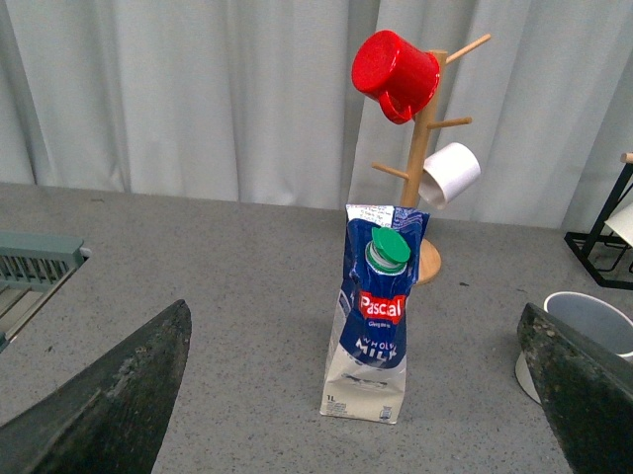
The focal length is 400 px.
What's the cup @ column 394, row 73's width? The real width of the cup @ column 394, row 73 is roughly 0.090 m.
